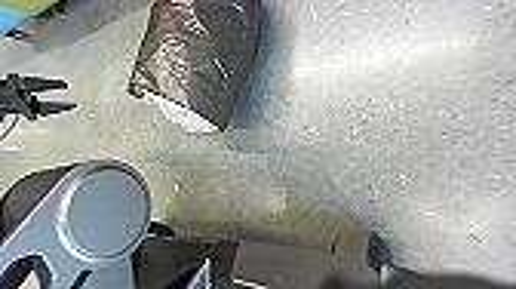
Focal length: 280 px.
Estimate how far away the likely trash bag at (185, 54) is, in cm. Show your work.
True span ~ 21.7 cm
Edge pixels: (142, 41), (248, 74)
Apparent span = sqrt((248 - 142)**2 + (74 - 41)**2) = 111 px
Depth = focal length * true span / apparent span = 280 * 21.7 / 111 = 54.7 cm
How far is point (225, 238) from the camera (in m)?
0.702
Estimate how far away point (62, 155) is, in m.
1.236
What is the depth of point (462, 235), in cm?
44.1
